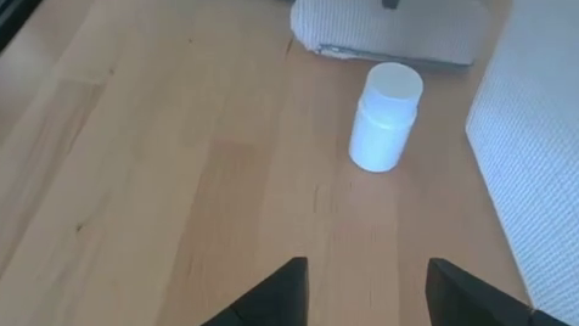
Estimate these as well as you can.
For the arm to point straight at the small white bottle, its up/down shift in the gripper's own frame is 31mm up.
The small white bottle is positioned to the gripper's right.
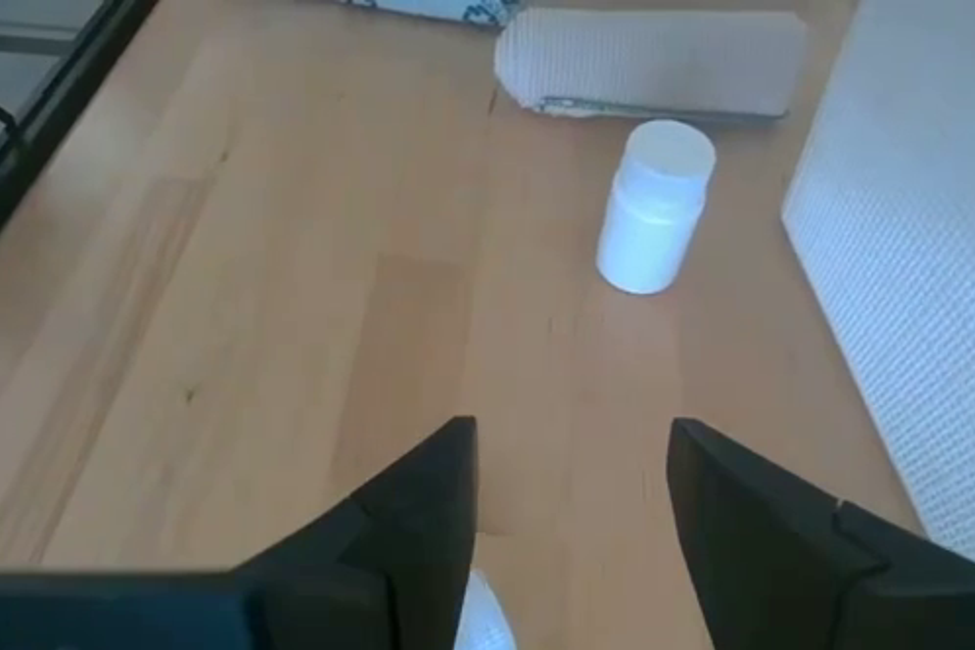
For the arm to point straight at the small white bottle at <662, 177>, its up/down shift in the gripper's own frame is 33mm up.
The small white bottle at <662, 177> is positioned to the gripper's right.
